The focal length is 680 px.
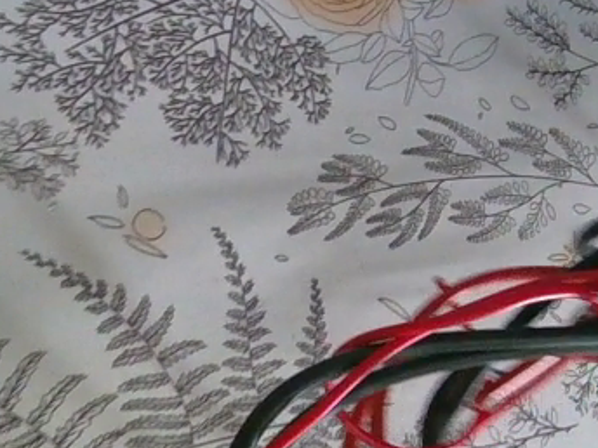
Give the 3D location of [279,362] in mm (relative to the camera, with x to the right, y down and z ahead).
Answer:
(-5, 33, 160)

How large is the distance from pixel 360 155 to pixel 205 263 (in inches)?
2.05

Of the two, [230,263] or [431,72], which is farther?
[431,72]

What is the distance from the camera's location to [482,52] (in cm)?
20.6

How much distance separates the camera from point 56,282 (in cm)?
13.9

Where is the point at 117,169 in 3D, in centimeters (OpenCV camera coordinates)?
(-4.1, -1.2, 14.9)

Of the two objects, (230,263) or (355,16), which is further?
(355,16)

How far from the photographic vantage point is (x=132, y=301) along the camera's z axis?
146 mm

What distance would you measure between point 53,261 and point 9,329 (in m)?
0.017

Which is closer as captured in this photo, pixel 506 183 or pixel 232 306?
pixel 232 306

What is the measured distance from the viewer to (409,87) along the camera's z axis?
0.191 metres

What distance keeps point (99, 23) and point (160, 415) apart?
0.090 meters

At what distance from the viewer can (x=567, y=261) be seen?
0.208 meters

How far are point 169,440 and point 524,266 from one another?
11.2cm

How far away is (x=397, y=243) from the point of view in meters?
0.181

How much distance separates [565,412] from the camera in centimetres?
19.8

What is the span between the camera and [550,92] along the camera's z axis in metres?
0.216

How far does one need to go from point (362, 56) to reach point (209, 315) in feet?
0.267

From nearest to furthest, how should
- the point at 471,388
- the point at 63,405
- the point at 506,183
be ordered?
the point at 63,405
the point at 471,388
the point at 506,183

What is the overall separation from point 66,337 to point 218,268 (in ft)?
0.125

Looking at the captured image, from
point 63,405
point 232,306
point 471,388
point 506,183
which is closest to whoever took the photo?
point 63,405

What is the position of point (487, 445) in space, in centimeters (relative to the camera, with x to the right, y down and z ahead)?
(5.0, 5.9, 18.4)

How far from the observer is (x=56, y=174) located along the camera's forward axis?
14.3 centimetres
